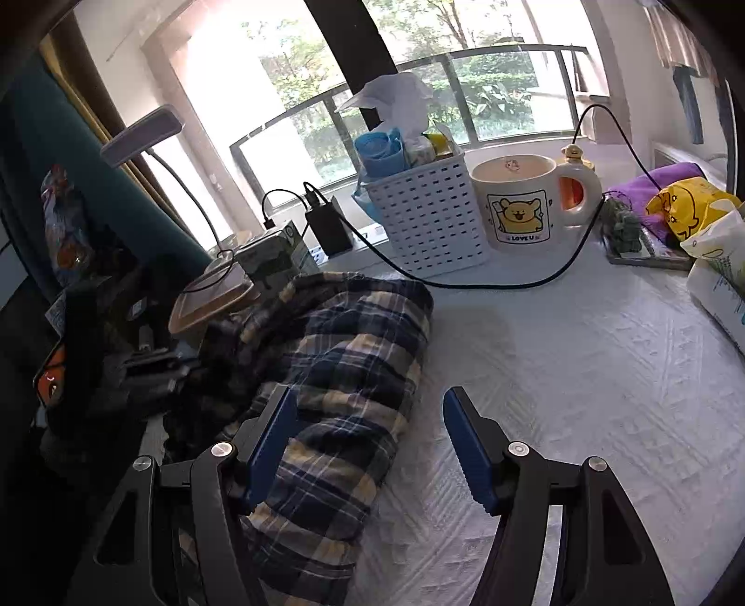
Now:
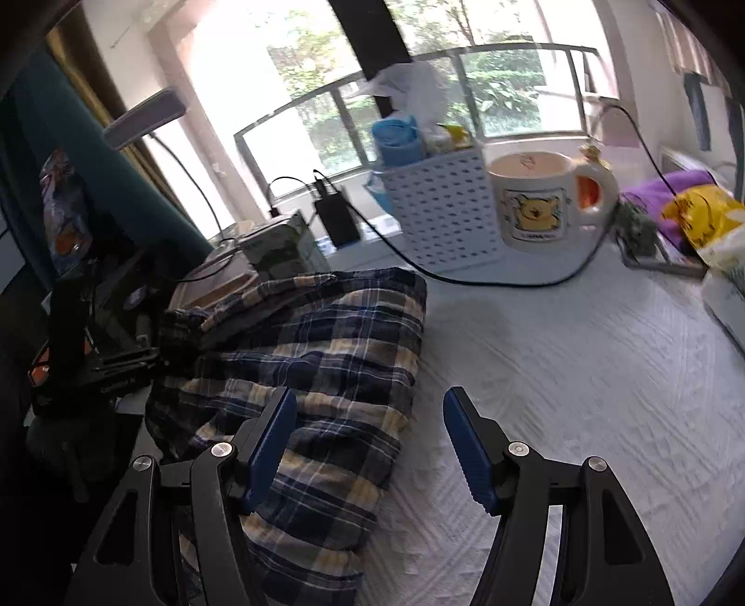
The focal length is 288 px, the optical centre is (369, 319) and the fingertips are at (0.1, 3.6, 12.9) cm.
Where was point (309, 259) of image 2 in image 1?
[302, 268]
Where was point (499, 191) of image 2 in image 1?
[482, 196]
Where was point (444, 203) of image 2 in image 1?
[429, 210]
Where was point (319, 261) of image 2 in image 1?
[312, 270]
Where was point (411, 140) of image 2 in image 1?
[394, 151]
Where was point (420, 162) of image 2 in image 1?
[403, 172]
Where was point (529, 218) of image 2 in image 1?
[512, 221]
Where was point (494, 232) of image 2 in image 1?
[478, 236]
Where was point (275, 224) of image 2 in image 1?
[270, 236]
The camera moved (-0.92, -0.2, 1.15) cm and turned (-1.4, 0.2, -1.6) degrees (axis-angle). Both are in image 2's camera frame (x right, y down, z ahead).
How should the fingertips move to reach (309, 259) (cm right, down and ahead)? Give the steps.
In image 1: (302, 268)
Lens distortion: small
With the camera's turn undone = (302, 268) rotated by (1.4, -0.2, 1.6) degrees = (302, 259)
Parallax in x = 302 - 309 = -7 px, too small to triangulate
Depth: about 27.0 cm
Right of the camera: about -5.8 cm
Down from the camera: about -5.8 cm
Offset = (right, down, depth) - fingertips = (-5.8, -5.8, 27.0) - (0.1, 3.6, 12.9) = (-5.9, -9.4, 14.1) cm
Between the fingers? no
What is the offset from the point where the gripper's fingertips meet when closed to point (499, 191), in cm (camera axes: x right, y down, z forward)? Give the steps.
In image 1: (482, 196)
Lens distortion: too large to triangulate
Depth: about 21.5 cm
Right of the camera: about 11.4 cm
Down from the camera: about -11.2 cm
Offset = (right, down, depth) - fingertips = (11.4, -11.2, 21.5) - (0.1, 3.6, 12.9) = (11.3, -14.8, 8.6) cm
Between the fingers? no
